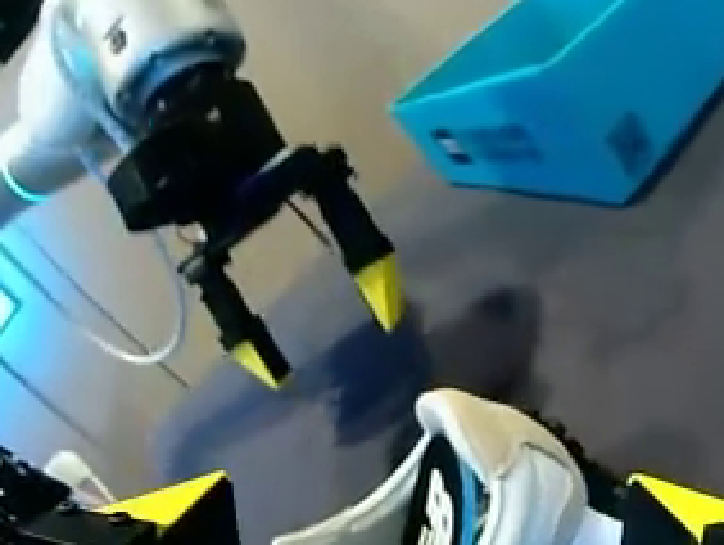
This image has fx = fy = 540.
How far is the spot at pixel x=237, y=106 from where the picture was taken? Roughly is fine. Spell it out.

twenty-nine centimetres

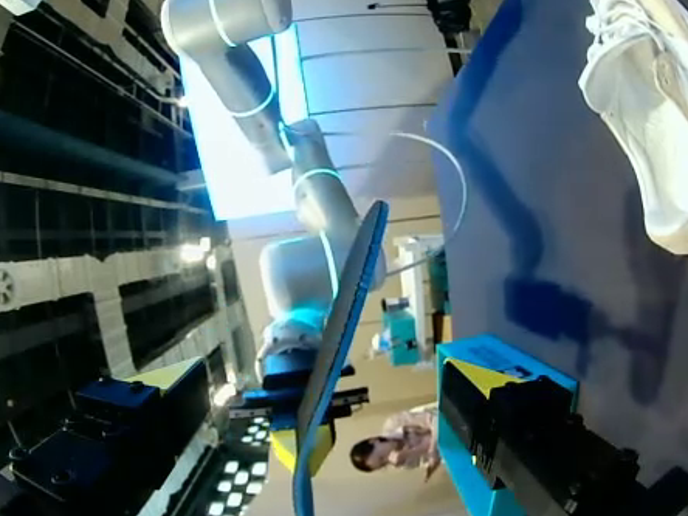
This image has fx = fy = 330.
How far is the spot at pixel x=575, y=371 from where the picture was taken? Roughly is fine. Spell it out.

thirty-nine centimetres

